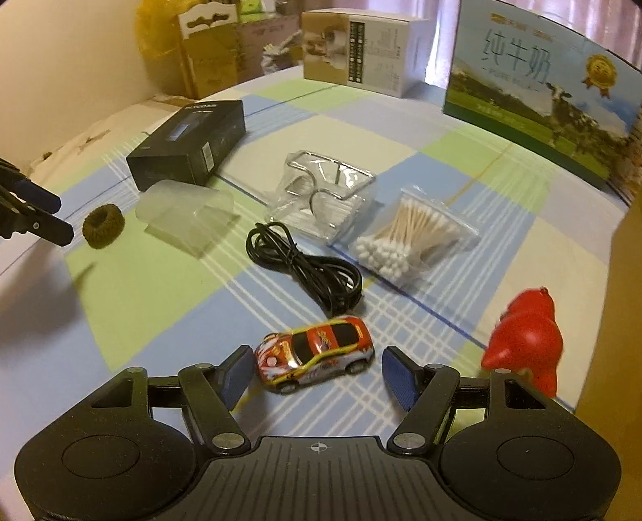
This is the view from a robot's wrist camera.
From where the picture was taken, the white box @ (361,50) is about 0.399 m away.
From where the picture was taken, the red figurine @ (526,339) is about 0.133 m away.
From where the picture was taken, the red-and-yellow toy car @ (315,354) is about 0.150 m away.
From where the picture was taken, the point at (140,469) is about 0.040 m away.
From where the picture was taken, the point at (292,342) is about 0.154 m away.
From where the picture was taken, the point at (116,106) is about 1.221 m away.
